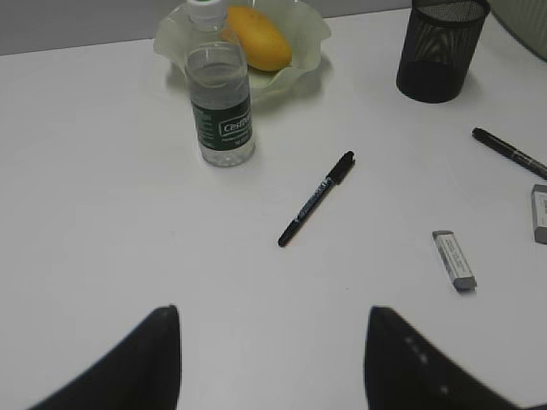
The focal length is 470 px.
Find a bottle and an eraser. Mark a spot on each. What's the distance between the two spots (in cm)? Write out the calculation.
Bottle: pixel (217, 69), depth ≈ 42.6 cm
Eraser: pixel (460, 274), depth ≈ 40.2 cm
Gap in the image plane ≈ 27.6 cm
Depth gap = 42.6 − 40.2 = 2.4 cm
Straight-line distance = √(gap in the image plane² + depth gap²) = √(27.6² + 2.4²) = 27.7 cm
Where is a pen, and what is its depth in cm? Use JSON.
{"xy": [341, 168], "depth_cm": 49.0}
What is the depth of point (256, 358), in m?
0.369
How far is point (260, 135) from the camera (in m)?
0.541
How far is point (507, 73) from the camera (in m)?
0.604
